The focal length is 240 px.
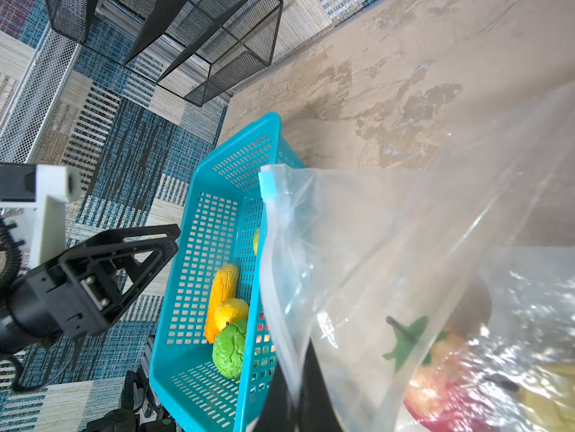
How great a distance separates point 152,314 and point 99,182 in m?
0.364

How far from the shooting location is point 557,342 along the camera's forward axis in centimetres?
14.0

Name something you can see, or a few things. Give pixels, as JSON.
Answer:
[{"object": "zipper", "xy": [267, 262]}]

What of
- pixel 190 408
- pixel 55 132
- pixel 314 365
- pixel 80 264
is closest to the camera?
pixel 314 365

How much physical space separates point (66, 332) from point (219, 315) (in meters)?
0.194

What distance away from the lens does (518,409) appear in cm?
14.1

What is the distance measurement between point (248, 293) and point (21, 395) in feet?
1.929

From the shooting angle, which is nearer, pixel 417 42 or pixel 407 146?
pixel 407 146

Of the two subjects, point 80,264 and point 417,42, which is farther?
point 417,42

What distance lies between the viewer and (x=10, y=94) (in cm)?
52.7

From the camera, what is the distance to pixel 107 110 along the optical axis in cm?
62.9

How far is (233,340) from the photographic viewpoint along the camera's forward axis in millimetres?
322

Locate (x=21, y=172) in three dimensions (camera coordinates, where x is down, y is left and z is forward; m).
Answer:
(-0.034, 0.221, 0.211)

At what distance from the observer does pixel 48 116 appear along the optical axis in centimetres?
49.0

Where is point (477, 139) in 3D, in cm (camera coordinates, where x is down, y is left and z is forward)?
(-6.9, -18.2, 22.6)

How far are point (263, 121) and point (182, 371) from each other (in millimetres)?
371

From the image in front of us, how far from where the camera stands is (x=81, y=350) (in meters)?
0.622

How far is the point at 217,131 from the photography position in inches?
31.90
